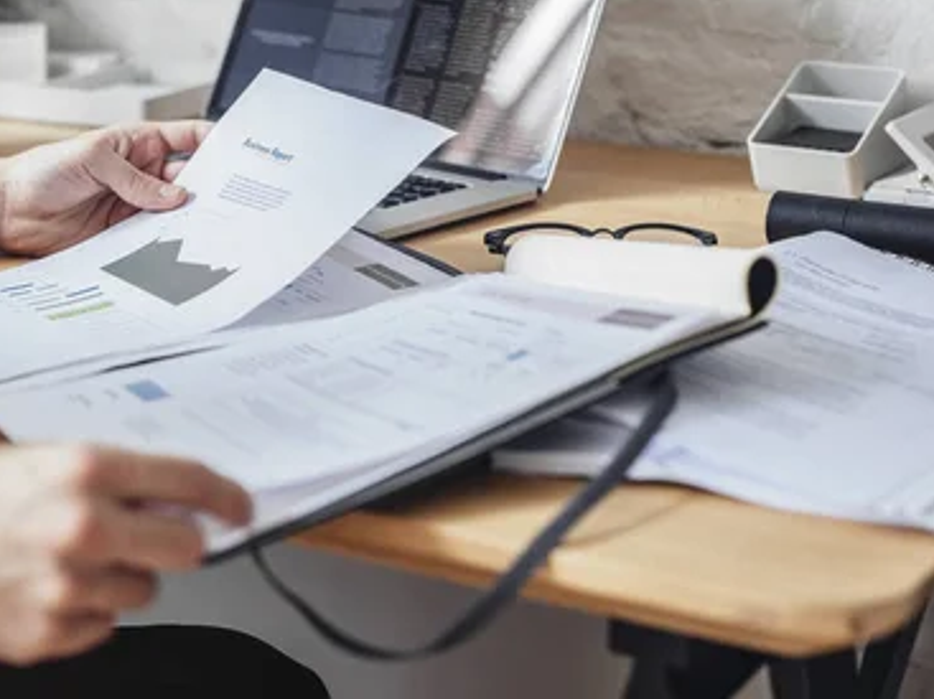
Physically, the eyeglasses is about 0.11 meters in length.
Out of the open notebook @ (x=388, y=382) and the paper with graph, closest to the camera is the open notebook.
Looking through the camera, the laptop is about 1.51 meters away.
